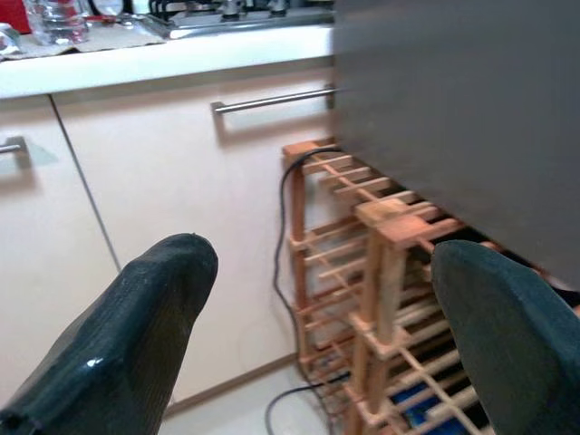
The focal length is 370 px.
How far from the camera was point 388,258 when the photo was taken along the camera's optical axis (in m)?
0.395

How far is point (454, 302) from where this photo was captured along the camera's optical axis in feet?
0.299

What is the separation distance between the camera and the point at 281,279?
73.4 centimetres

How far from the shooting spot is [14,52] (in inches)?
16.46

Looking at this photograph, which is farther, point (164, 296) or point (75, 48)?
point (75, 48)

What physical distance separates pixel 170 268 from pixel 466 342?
0.070 meters

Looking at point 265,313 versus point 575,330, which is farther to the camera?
point 265,313

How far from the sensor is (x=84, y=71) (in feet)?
1.406

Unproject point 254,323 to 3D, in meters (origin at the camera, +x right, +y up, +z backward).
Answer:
(-0.075, -0.225, -0.787)

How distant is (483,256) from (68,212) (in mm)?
544

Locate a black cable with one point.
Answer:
[276,275]

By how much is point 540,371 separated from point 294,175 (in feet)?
1.740

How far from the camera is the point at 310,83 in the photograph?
55.4cm

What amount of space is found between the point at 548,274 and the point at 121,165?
1.641ft

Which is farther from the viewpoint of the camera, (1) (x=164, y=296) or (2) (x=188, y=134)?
(2) (x=188, y=134)

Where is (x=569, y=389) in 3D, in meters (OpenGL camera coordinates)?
(0.044, -0.026, -0.056)

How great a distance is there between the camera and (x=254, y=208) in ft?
2.075

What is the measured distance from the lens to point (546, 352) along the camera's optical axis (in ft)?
0.197
